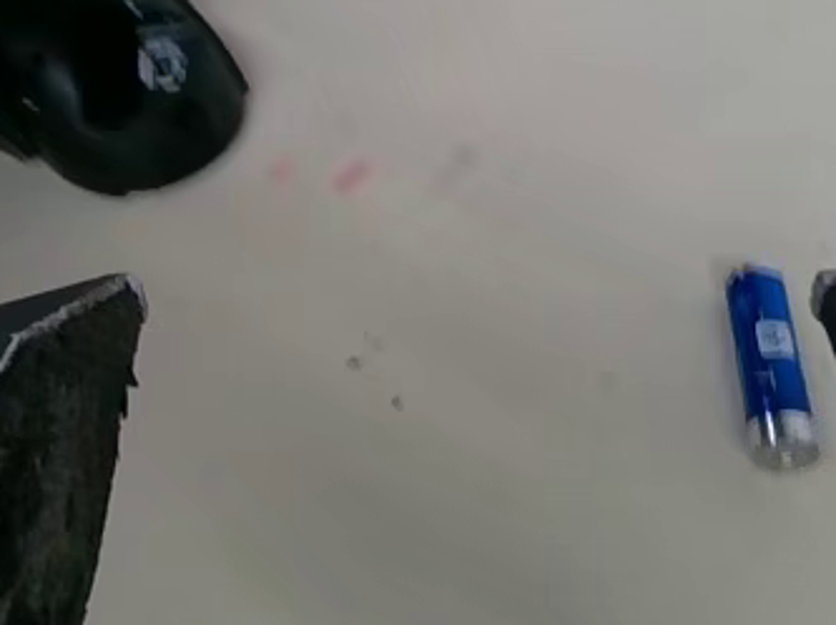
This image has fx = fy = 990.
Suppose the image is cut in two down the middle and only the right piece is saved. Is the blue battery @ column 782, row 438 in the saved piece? Yes.
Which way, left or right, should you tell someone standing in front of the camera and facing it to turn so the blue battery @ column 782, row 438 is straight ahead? Left.
